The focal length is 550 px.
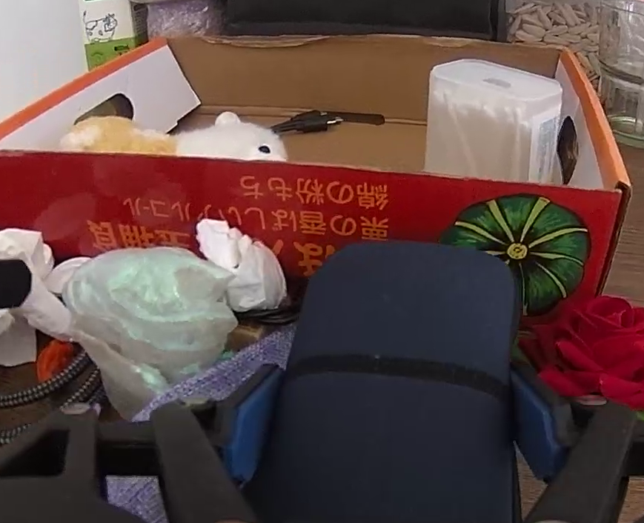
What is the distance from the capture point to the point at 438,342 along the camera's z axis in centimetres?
12.5

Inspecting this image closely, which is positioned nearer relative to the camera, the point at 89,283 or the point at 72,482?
the point at 72,482

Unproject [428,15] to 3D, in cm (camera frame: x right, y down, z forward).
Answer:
(8.8, -21.3, 43.9)

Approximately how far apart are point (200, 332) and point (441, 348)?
3.44 inches

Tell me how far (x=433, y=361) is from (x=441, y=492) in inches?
1.20

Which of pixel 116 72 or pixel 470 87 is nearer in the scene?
pixel 470 87

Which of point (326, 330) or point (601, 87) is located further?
point (601, 87)

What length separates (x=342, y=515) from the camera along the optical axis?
10.3cm

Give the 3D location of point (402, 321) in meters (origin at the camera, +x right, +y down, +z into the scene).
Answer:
(0.019, 0.015, 0.131)

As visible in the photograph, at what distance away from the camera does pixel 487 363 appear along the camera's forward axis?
4.76 inches

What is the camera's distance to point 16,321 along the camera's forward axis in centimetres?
22.0

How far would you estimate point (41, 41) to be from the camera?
2.457ft

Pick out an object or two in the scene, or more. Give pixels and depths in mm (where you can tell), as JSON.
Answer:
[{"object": "braided cable", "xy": [2, 398]}, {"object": "dark blue cylindrical case", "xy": [401, 354], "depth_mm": 125}, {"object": "red rose", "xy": [605, 350], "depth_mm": 166}]

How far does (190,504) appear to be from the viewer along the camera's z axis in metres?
0.07

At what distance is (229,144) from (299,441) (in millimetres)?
201

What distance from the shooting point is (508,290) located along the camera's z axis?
0.444 feet

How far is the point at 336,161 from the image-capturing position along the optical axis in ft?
1.22

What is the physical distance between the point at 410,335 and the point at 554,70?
0.31 meters
